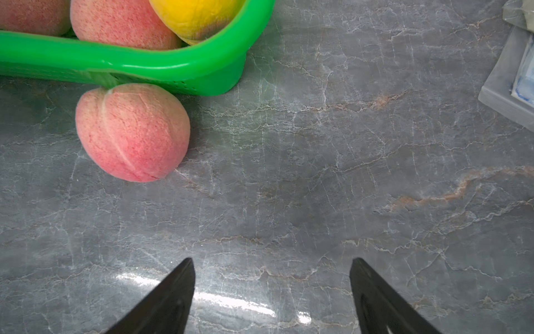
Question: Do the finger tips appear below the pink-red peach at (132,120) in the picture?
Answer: Yes

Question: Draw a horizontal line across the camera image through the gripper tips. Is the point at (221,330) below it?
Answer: Yes

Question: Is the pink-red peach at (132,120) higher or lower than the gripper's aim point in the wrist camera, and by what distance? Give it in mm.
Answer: Up: 56mm

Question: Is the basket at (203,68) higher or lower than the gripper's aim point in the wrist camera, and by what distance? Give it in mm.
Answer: Up: 85mm

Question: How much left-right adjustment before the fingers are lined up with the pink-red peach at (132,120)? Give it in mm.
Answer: Left: 94mm

